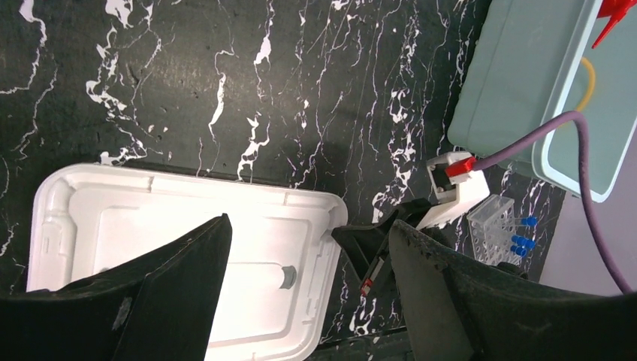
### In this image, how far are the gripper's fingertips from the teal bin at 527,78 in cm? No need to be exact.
That's about 36 cm.

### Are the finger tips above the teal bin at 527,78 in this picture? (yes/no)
No.

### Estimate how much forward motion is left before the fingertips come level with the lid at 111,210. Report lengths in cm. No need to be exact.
It's 8 cm.

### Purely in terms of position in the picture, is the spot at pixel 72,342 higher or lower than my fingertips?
In the picture, the spot at pixel 72,342 appears lower than the fingertips.

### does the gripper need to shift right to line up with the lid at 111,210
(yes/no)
No.

